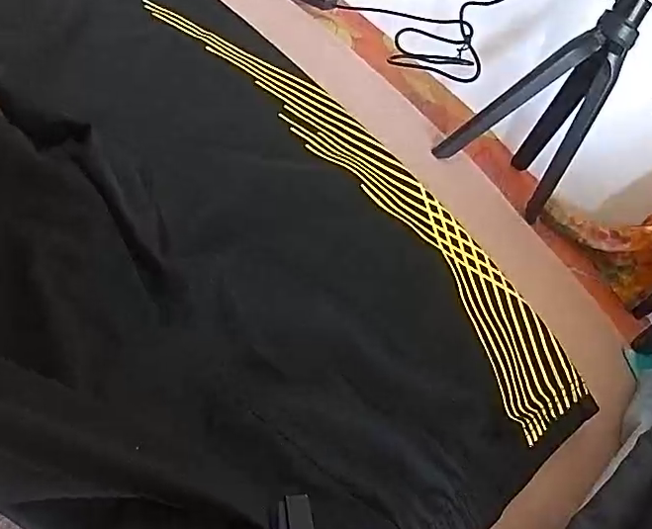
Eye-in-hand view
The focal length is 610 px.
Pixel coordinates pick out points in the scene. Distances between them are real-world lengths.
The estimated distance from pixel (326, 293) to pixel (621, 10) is 12.2in.
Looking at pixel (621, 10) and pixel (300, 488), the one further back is pixel (621, 10).
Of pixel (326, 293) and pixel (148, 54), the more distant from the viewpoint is pixel (148, 54).
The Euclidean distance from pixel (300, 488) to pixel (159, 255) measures 4.3in.
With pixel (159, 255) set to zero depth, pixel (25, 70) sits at 2.4in.
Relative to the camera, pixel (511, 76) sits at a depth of 21.3in.
